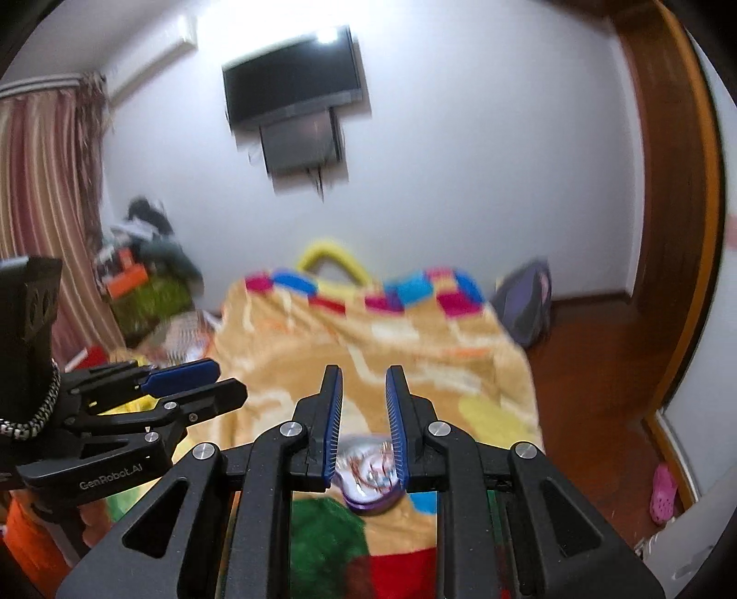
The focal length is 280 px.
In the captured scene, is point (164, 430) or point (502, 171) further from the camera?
point (502, 171)

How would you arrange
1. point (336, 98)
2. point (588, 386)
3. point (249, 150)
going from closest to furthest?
point (588, 386) < point (336, 98) < point (249, 150)

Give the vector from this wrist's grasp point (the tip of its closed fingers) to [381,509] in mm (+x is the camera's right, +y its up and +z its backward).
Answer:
(23, -180, -114)

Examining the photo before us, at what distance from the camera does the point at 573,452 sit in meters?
0.705

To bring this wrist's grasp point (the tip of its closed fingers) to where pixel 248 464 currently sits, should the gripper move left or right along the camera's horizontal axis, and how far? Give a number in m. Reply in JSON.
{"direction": "left", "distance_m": 0.030}

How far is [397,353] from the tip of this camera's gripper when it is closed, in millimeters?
405

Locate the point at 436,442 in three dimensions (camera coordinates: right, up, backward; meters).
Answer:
(0.022, -0.039, -0.072)

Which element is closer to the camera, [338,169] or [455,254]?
[338,169]

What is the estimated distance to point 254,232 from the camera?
1547mm

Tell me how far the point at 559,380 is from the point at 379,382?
109.1 centimetres

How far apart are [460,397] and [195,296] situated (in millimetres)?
1944

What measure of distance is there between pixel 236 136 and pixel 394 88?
89.7 centimetres

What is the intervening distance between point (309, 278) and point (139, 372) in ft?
2.626

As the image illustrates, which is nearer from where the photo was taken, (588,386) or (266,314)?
(266,314)

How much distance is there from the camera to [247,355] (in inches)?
24.62

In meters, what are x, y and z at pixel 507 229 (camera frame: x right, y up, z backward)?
(0.809, 0.408, -1.357)

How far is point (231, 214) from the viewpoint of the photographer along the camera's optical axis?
1.510m

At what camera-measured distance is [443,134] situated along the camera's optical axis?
3.885 feet

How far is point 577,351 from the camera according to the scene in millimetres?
1142

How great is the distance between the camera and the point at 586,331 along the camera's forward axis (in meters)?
1.250

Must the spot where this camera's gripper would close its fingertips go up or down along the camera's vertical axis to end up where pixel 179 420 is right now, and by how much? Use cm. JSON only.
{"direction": "down", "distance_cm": 2.3}

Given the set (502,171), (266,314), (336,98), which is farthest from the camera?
(502,171)

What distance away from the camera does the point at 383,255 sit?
1.523 meters

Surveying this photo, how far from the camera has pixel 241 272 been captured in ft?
5.503

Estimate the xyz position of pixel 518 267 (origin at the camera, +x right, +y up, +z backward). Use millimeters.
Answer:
(920, 212, -1443)

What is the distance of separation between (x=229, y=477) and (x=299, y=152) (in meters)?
1.458

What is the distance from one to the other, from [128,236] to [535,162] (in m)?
2.371
